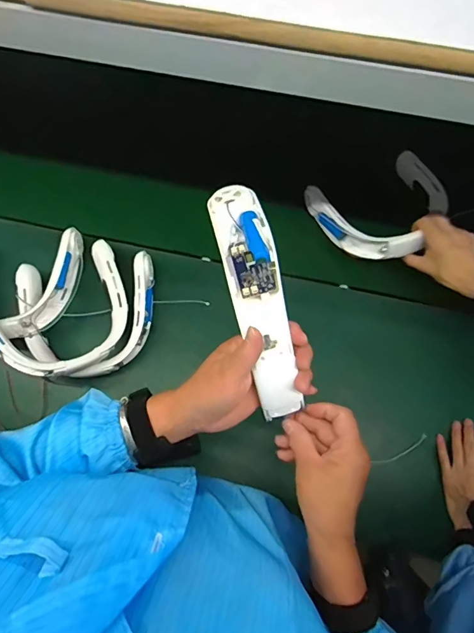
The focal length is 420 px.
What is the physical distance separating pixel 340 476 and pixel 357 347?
356 millimetres

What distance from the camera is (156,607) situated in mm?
237

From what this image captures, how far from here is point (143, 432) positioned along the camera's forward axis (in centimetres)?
40.9

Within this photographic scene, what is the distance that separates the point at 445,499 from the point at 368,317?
0.303 m

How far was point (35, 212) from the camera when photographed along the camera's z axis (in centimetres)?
78.1

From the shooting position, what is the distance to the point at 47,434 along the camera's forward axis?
0.400 metres

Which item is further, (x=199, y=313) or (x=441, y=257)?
(x=199, y=313)

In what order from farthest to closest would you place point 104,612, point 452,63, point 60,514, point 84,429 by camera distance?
point 84,429, point 452,63, point 60,514, point 104,612

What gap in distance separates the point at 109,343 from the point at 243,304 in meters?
0.366

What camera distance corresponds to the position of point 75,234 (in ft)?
2.417

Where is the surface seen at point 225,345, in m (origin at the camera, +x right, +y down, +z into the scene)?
(-0.011, 0.027, 0.396)

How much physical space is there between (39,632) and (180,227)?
69.5cm

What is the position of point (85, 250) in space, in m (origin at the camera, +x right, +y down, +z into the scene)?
(-0.268, -0.117, 0.757)

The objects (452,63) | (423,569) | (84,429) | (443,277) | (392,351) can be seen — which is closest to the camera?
(452,63)

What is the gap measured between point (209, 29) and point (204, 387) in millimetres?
283

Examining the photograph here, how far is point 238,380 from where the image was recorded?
0.371 m

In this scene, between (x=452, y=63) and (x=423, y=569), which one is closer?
(x=452, y=63)

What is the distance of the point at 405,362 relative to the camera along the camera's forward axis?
69.0 centimetres

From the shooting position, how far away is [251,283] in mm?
381

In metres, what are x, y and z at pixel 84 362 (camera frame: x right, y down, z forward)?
(-0.229, 0.070, 0.638)

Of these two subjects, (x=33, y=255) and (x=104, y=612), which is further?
(x=33, y=255)

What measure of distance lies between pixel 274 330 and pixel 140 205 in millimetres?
506

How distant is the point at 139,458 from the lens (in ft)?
1.342
